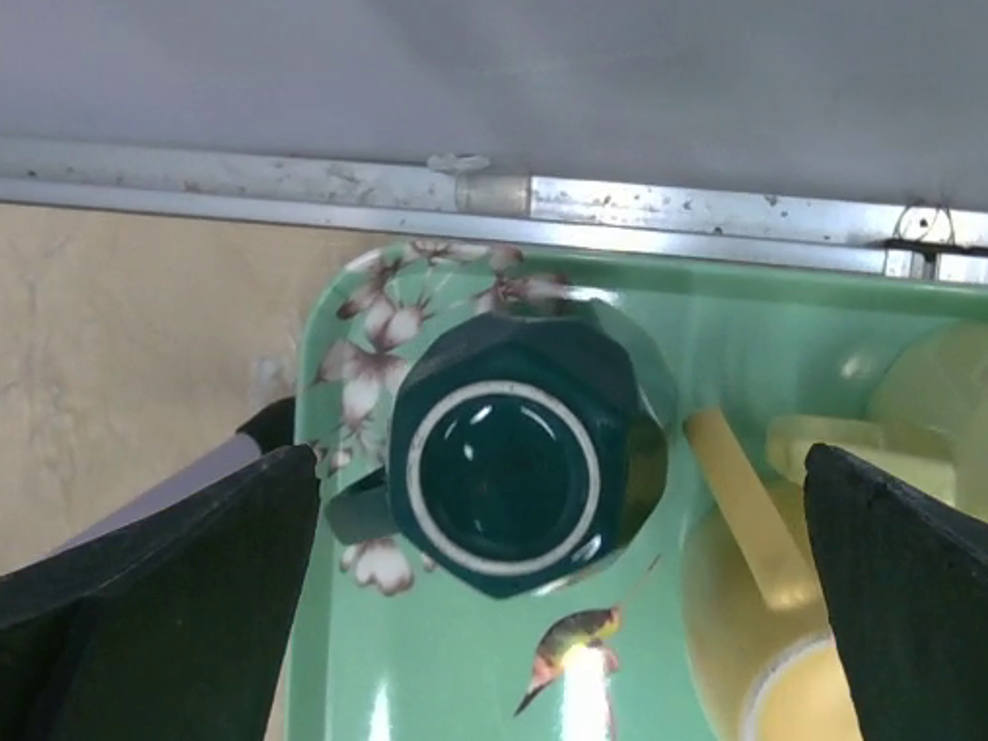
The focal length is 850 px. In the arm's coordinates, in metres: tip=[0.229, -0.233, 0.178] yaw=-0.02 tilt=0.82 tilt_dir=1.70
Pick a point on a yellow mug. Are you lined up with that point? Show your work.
Yellow mug: at (769, 673)
Spot straight below the gripper: (588, 474)
Offset right in the picture ~ 0.043 m
Offset up in the picture ~ -0.050 m
Picture right, in the arm's axes = (cos(yaw), sin(yaw)) = (cos(-0.02), sin(-0.02)) = (1.000, -0.020)
Picture up, in the arm's axes = (-sin(yaw), cos(yaw)) = (0.020, 1.000)
Move = offset right * picture right + offset up * picture up = 0.043 * (1.000, -0.020) + (-0.050) * (0.020, 1.000) = (0.042, -0.051) m
Goal = tip + move = (0.229, -0.233) + (0.042, -0.051) = (0.271, -0.284) m
Distance to move = sqrt(0.042**2 + (-0.051)**2) = 0.066 m
Lined up (within 0.02 m)? 0.066 >= 0.02, so no
